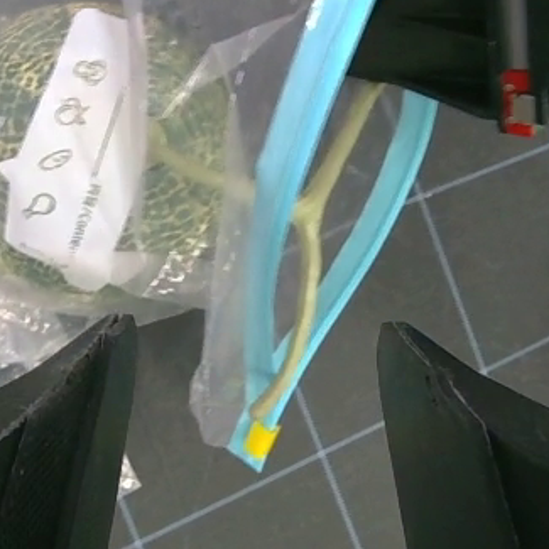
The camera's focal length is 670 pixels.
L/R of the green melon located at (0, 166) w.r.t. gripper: left
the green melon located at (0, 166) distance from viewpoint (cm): 23
